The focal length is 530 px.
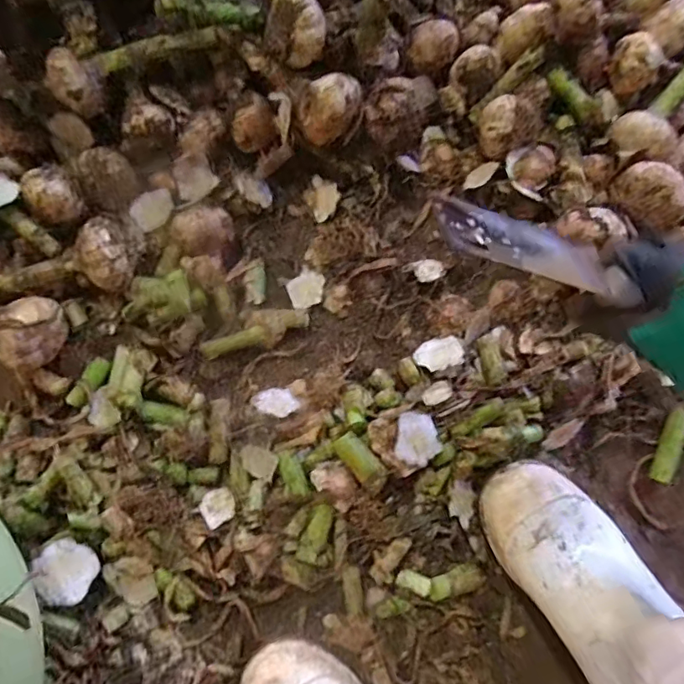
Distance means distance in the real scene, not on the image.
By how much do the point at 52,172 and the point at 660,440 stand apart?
0.62 m

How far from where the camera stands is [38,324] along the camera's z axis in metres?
0.46

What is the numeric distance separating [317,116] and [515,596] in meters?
0.46

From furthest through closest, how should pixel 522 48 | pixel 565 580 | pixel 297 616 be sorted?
1. pixel 522 48
2. pixel 297 616
3. pixel 565 580

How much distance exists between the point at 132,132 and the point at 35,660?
0.43 m

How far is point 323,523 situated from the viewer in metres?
0.44

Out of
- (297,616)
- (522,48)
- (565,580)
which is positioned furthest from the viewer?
(522,48)

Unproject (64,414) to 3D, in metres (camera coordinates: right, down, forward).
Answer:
(-0.265, 0.069, 0.507)

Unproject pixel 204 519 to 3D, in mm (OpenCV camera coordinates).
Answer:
(-120, 154, 460)

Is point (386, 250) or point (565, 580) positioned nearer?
point (565, 580)

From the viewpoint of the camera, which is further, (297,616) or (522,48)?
(522,48)

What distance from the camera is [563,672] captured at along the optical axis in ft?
1.52

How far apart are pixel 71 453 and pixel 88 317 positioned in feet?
0.42

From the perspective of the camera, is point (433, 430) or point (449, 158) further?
point (449, 158)

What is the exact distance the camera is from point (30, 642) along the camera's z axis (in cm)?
39.0

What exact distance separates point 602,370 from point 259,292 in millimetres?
320

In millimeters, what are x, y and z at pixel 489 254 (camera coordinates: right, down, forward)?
(89, -52, 317)

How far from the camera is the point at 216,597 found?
1.494 feet

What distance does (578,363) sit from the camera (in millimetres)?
469

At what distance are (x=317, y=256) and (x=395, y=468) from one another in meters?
0.21

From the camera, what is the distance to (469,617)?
0.45 meters

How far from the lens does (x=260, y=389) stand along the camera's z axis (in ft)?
1.65

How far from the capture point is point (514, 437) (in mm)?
447
